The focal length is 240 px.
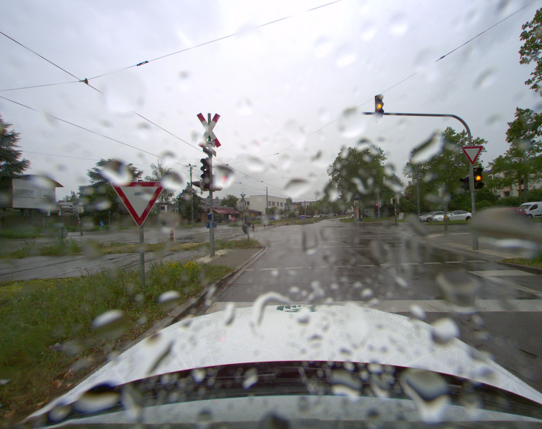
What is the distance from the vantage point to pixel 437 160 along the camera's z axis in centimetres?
3589

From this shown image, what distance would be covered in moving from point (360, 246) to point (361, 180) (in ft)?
132

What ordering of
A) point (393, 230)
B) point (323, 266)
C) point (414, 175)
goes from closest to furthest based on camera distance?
point (323, 266) < point (393, 230) < point (414, 175)

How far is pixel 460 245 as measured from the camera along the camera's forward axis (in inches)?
377

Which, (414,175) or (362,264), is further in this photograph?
(414,175)

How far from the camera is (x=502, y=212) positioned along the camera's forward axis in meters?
27.3

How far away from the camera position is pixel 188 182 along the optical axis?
52.4 m

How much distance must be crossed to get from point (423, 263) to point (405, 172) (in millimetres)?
37821

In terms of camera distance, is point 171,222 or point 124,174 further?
point 124,174

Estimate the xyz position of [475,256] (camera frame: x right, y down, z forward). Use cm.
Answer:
(689, 139, 760)

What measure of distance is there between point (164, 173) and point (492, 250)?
52.7 m

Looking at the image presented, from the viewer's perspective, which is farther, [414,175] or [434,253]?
[414,175]

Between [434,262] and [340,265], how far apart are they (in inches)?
107

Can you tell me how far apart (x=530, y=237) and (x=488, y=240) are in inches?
68.8

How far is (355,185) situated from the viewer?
47804 mm

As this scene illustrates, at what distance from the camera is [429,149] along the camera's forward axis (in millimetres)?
9436

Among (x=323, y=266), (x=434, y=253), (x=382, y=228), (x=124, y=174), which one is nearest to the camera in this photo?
(x=323, y=266)

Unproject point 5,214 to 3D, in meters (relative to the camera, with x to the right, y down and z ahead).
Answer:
(-42.46, -0.01, 43.53)

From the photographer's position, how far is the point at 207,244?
12100mm

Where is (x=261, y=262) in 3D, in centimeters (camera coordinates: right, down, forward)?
(-28, 149, 775)

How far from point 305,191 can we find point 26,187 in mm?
47388

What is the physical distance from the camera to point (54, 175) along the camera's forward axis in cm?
384

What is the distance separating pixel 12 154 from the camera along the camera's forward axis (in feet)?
136
